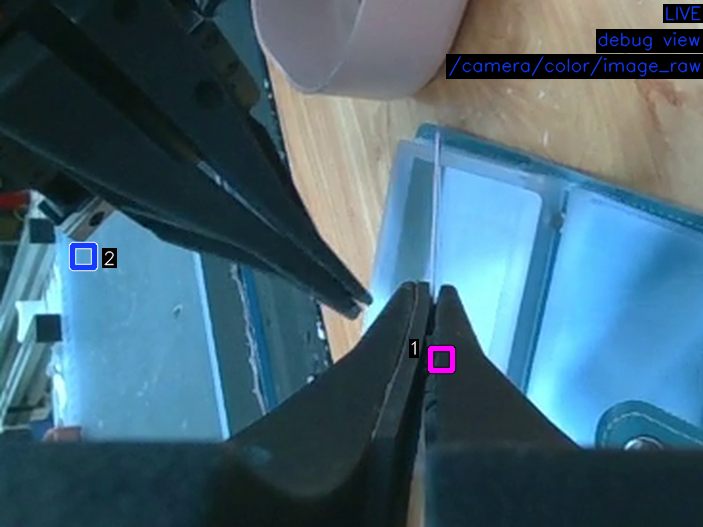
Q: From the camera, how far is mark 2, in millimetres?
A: roughly 785 mm
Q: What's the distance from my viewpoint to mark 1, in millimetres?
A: roughly 104 mm
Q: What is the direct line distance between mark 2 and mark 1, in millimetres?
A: roughly 726 mm
